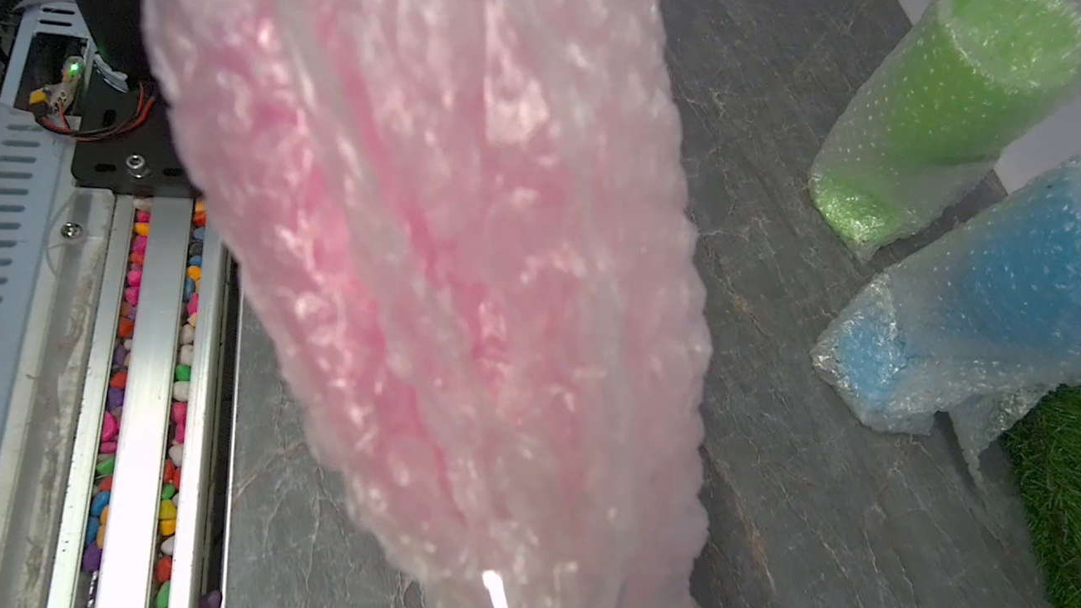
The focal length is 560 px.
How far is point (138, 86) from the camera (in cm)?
34.8
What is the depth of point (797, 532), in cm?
35.9
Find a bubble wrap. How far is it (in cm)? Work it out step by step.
Pixel: (990, 60)
Opposite edges: (894, 50), (994, 162)
Size in pixels = √((994 − 894)² + (162 − 50)²) = 150 px
Real size ≈ 9.0 cm
Depth = focal length × real size / size in pixels = 560 × 9.0 / 150 = 33.6 cm
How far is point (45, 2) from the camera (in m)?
0.367
